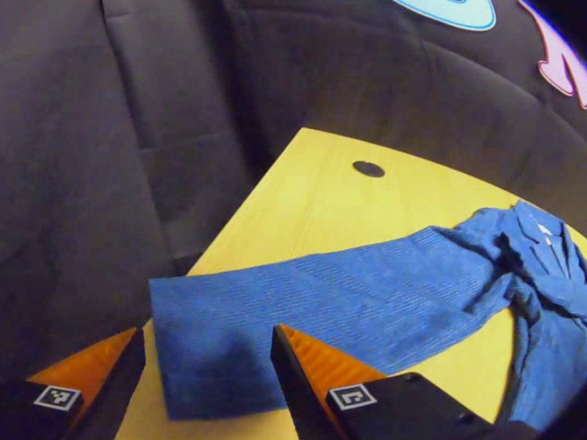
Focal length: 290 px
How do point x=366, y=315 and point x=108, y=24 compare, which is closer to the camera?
point x=366, y=315
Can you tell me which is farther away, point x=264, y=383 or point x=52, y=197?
point x=52, y=197
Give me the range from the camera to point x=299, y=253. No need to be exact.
~259 millimetres
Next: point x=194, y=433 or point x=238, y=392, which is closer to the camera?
point x=194, y=433
